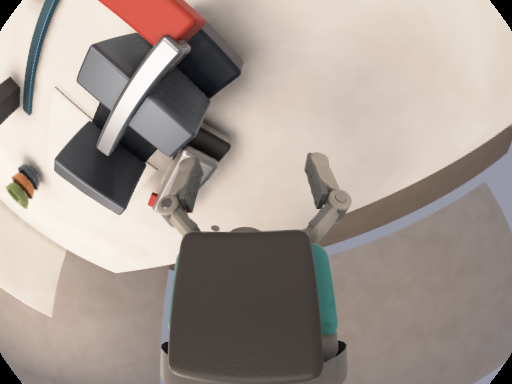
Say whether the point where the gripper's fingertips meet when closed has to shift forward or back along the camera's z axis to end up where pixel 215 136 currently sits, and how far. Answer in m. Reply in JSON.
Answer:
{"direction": "forward", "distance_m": 0.069}

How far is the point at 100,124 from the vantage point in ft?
0.411

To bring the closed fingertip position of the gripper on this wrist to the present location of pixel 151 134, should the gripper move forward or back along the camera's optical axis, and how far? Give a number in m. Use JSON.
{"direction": "back", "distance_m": 0.029}

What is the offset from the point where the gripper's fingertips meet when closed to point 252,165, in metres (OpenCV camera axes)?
(-0.003, -0.016, 0.127)

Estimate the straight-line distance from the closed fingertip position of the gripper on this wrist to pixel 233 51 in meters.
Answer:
0.101

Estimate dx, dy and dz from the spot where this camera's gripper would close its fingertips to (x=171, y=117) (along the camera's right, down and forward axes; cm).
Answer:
(-4.2, -1.9, -3.6)

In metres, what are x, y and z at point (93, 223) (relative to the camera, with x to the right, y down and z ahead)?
(-0.504, 0.098, 0.401)

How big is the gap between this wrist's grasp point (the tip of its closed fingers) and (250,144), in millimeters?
107

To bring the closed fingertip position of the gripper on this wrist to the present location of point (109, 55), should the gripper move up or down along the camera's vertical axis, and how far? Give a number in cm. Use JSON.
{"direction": "up", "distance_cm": 4.8}

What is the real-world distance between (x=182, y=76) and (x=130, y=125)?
50 mm

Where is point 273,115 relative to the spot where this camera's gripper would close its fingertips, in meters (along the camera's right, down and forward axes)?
(0.021, -0.064, 0.068)

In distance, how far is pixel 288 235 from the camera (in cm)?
4.0

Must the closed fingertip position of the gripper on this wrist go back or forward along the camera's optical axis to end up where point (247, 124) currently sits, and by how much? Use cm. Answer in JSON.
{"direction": "forward", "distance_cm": 7.7}

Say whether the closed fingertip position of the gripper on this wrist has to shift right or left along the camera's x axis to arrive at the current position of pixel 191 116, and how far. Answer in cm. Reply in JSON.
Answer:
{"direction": "left", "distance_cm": 3.5}

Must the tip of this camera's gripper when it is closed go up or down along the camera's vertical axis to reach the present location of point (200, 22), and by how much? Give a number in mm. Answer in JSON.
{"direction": "up", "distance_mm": 55}

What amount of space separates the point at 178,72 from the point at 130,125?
0.050 meters

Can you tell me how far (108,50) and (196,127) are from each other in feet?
0.232

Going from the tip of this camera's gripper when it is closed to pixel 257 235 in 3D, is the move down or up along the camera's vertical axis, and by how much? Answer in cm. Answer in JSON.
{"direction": "down", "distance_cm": 3.0}

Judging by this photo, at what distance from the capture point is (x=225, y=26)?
111mm

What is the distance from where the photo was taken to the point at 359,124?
7.45 inches
